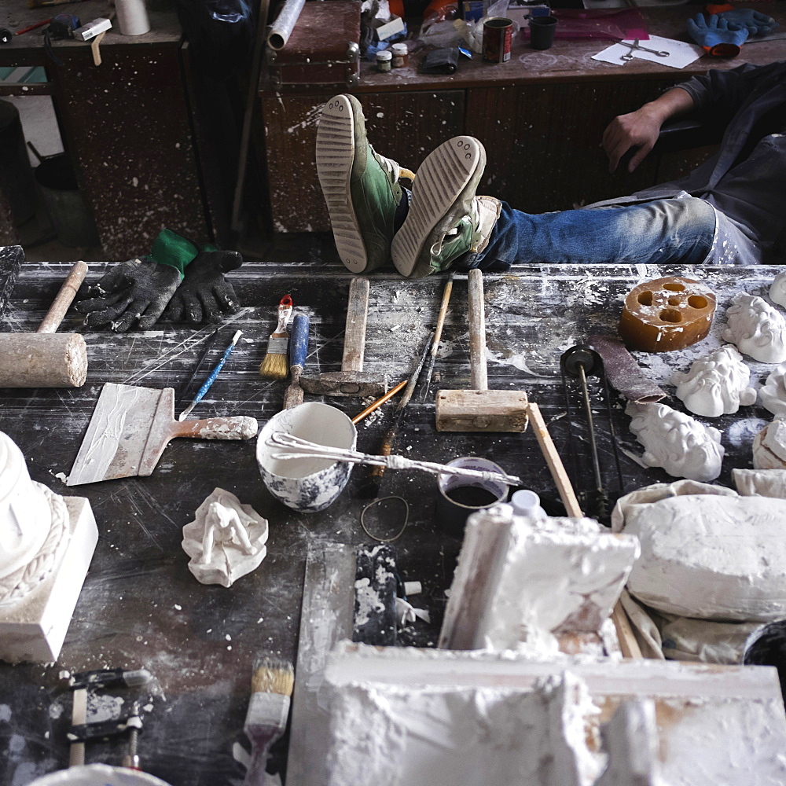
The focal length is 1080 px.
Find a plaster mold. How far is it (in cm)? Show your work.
Pixel: (533, 580)
Edge pixels: (446, 608), (638, 549)
Span in the image = sqrt((638 - 446)^2 + (608 - 549)^2) = 201 px
True span: about 19.2 cm
Distance from the camera = focal length * true span / span in the image = 1080 * 19.2 / 201 = 103.2 cm
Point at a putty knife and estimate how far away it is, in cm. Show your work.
Pixel: (141, 432)
Edge pixels: (80, 448), (253, 418)
Span in the image = sqrt((253 - 80)^2 + (448 - 418)^2) = 176 px
True span: about 22.1 cm
Distance from the camera = focal length * true span / span in the image = 1080 * 22.1 / 176 = 135.6 cm
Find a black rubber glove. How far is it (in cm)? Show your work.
Pixel: (130, 295)
Edge pixels: (80, 313), (179, 273)
Span in the image = sqrt((179 - 80)^2 + (313 - 273)^2) = 107 px
True span: about 15.4 cm
Distance from the camera = focal length * true span / span in the image = 1080 * 15.4 / 107 = 155.4 cm
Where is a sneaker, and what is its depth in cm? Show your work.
Pixel: (356, 186)
Edge pixels: (339, 95), (373, 268)
Span in the image = sqrt((373 - 339)^2 + (268 - 95)^2) = 176 px
True span: about 25.4 cm
Distance from the camera = focal length * true span / span in the image = 1080 * 25.4 / 176 = 155.9 cm
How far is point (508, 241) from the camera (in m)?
1.661
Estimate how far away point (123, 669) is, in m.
1.133
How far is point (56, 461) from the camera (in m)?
1.339
